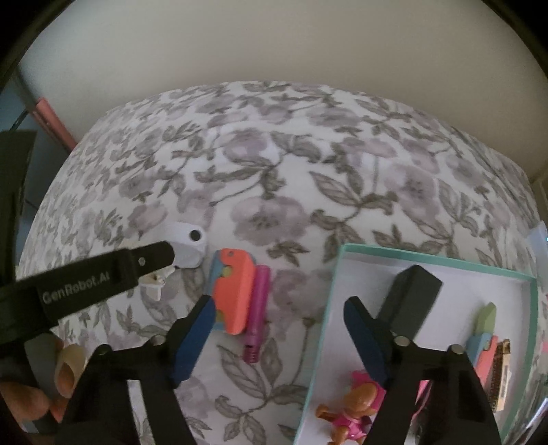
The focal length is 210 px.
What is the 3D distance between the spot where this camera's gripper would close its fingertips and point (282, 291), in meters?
0.044

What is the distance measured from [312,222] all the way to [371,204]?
0.064 m

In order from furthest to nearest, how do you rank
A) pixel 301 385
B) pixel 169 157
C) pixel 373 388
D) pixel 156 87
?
1. pixel 156 87
2. pixel 169 157
3. pixel 301 385
4. pixel 373 388

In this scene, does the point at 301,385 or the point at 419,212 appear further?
the point at 419,212

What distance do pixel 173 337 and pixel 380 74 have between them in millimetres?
430

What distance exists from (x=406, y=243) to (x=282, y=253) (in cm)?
11.9

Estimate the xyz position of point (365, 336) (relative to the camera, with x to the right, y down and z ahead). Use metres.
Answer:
(0.039, 0.042, 0.082)

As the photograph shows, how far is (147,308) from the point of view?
179 millimetres

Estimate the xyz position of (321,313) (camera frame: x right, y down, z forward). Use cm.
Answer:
(3.5, 5.8, 16.2)

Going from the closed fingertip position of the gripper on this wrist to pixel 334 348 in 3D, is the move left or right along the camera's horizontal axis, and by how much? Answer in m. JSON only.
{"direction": "right", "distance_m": 0.044}

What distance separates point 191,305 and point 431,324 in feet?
0.715

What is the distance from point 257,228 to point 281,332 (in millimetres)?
96

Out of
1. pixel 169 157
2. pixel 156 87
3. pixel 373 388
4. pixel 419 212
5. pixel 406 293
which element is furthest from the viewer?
pixel 156 87

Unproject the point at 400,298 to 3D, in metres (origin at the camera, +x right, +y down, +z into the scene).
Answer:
(0.083, 0.038, 0.121)

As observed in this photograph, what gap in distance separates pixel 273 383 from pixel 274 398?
0.015 meters

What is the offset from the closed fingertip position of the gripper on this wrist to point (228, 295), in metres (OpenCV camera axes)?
(-0.039, 0.005, 0.026)

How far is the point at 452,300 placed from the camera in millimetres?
142

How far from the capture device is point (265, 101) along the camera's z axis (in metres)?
0.282

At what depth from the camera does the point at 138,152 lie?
0.284 metres

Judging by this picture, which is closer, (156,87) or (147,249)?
(147,249)

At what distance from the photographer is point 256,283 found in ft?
0.530

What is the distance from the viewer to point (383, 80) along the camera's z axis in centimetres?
25.2

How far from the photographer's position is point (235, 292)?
0.155 m

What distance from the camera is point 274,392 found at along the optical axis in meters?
0.141

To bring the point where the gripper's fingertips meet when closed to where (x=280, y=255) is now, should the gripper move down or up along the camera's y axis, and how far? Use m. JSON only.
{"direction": "up", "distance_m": 0.024}

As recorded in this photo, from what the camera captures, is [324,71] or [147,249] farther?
[324,71]

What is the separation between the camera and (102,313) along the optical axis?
18.0 centimetres
